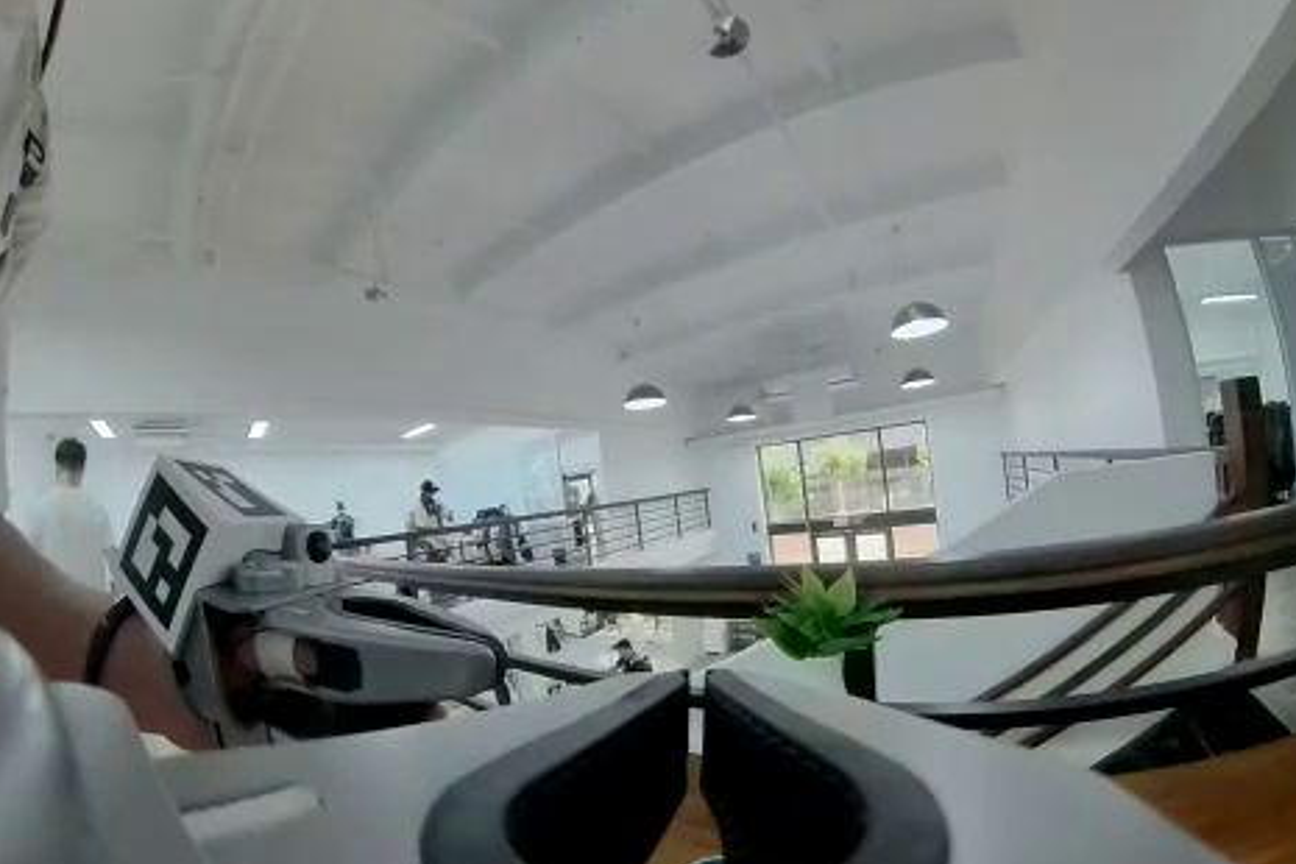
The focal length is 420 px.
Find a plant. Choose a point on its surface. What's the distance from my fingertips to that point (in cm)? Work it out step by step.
Where the fingertips would meet: pixel (674, 668), depth: about 10.7 cm
Plant: pixel (818, 617), depth: about 49.4 cm
Ahead = object depth - fingertip depth = 49.4 - 10.7 = 38.7 cm
Right of the fingertips: about 15.2 cm
Down from the fingertips: about 12.9 cm
Distance = sqrt(ahead^2 + right^2 + down^2) = sqrt(38.7^2 + 15.2^2 + 12.9^2) = 43.5 cm
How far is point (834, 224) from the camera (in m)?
3.927
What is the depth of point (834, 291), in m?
5.202
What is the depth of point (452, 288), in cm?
436.7
